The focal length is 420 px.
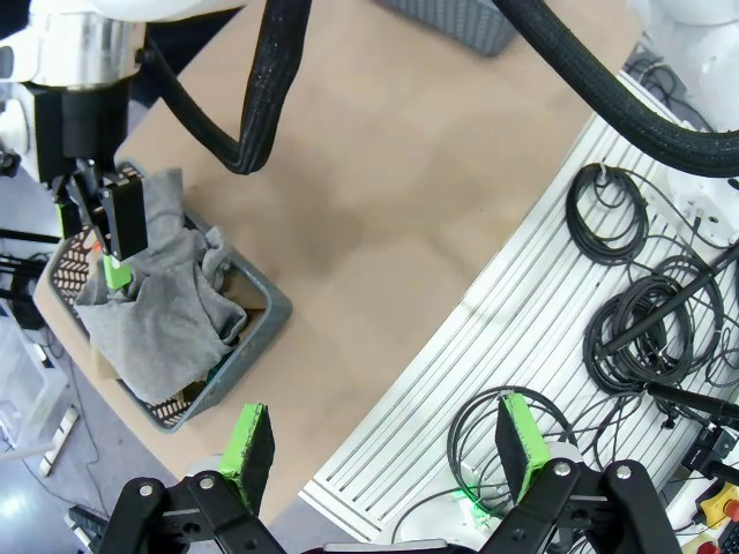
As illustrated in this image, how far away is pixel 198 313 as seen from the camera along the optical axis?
41.8 centimetres

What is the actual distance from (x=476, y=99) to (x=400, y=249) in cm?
25.2

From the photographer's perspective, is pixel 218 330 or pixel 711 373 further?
pixel 711 373

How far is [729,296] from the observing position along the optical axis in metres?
0.626

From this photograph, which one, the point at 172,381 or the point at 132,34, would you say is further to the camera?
the point at 172,381

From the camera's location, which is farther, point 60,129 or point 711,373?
point 711,373

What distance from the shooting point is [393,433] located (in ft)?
2.198

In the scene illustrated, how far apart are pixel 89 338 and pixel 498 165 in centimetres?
60.0

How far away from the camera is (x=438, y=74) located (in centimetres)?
57.4

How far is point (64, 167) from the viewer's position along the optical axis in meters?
0.229

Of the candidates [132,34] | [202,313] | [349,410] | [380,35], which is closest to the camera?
[132,34]

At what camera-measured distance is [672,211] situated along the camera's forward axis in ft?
2.128

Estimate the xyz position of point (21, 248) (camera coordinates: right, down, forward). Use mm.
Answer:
(-1787, -147, 1634)

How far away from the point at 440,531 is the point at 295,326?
39.2cm

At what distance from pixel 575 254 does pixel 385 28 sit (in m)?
0.496

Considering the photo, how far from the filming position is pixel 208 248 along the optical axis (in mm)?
437

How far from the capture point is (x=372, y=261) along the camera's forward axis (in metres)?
0.557

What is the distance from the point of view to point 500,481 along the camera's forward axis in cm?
63.2

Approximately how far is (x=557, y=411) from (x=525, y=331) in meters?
0.149

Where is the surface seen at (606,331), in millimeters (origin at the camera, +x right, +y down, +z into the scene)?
(413, 94, 641)

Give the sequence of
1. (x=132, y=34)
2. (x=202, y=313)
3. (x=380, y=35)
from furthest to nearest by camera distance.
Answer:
(x=380, y=35) > (x=202, y=313) > (x=132, y=34)

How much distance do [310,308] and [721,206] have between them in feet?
2.378

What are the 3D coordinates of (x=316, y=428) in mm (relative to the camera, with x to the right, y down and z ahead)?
(-69, 206, 542)
